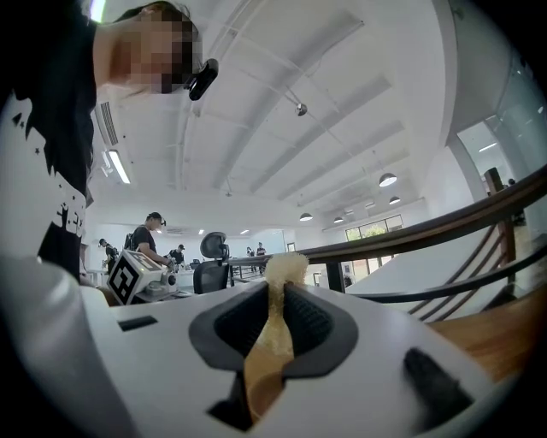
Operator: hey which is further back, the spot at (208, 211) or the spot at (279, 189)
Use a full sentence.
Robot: Measured from the camera, the farther of the spot at (208, 211) and the spot at (279, 189) is the spot at (279, 189).
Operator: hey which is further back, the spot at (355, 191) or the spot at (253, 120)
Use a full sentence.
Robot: Measured from the camera, the farther of the spot at (355, 191) and the spot at (253, 120) is the spot at (355, 191).
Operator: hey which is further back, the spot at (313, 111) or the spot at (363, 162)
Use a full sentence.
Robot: Measured from the camera, the farther of the spot at (313, 111) and the spot at (363, 162) is the spot at (363, 162).
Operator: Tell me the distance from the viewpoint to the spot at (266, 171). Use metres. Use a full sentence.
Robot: The photo places the spot at (266, 171) at a depth of 4.55 meters.
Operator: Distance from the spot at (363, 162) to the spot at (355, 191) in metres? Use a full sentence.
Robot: Measured in 3D, the distance from the spot at (355, 191) to the spot at (363, 162) is 2.06 meters.
